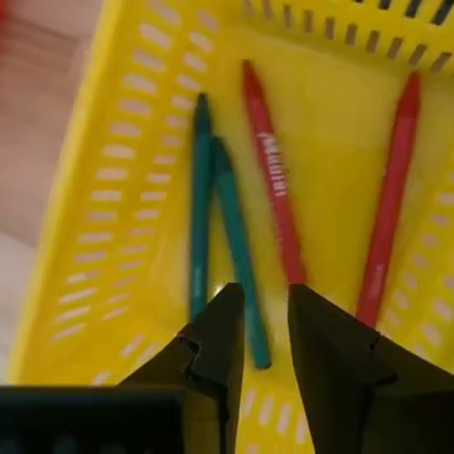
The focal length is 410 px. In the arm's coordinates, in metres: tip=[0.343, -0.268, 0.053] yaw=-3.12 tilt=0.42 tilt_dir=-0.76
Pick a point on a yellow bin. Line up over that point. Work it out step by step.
Yellow bin: pixel (146, 201)
Spot straight below the gripper: (294, 271)
Gap right in the image ≈ -0.051 m
Gap up in the image ≈ 0.026 m
Image right, in the arm's axes = (cos(yaw), sin(yaw)) = (cos(-3.12), sin(-3.12)) = (-1.000, -0.022)
Image up, in the arm's axes = (-sin(yaw), cos(yaw)) = (0.022, -1.000)
Move = gap right * image right + gap up * image up = -0.051 * (-1.000, -0.022) + 0.026 * (0.022, -1.000) = (0.052, -0.025) m
Target = tip + move = (0.343, -0.268) + (0.052, -0.025) = (0.395, -0.293) m
Length of the move = sqrt(0.052^2 + (-0.025)^2) = 0.058 m
Lined up before moving (within 0.02 m)? 0.058 >= 0.02, so no
